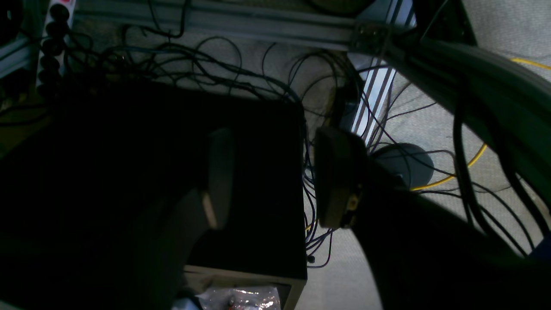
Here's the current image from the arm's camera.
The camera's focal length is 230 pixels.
Let me know the depth of the dark box at column 129, row 172.
a) 20.7 cm
b) 12.5 cm
c) 34.3 cm
d) 7.6 cm
c
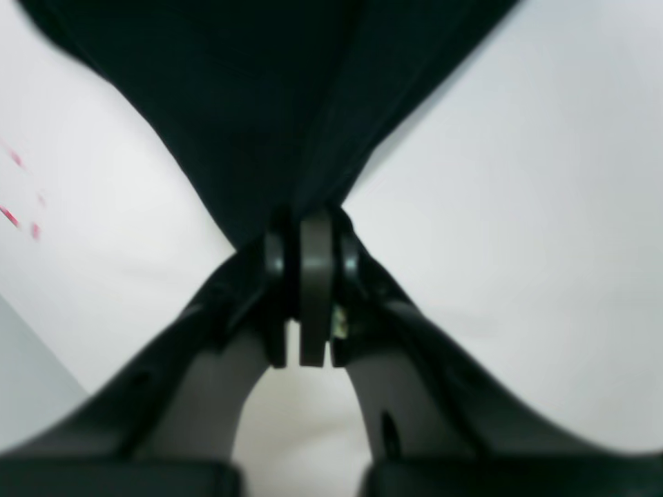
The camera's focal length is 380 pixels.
Let me know the depth of pixel column 13, row 67.
a) 26.4 cm
b) 37.2 cm
c) 13.3 cm
d) 18.8 cm
a
